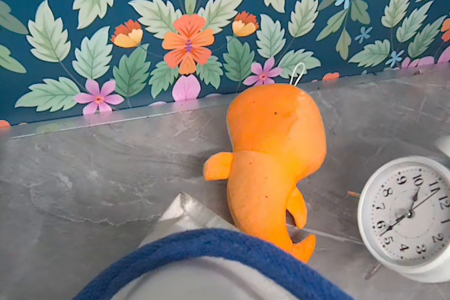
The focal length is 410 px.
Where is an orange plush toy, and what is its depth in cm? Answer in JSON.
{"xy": [275, 120], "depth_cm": 45.0}
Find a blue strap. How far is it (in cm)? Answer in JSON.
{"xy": [238, 249], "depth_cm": 15.4}
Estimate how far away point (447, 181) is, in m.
0.356
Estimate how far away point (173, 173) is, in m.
0.510
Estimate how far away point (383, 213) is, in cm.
38.4
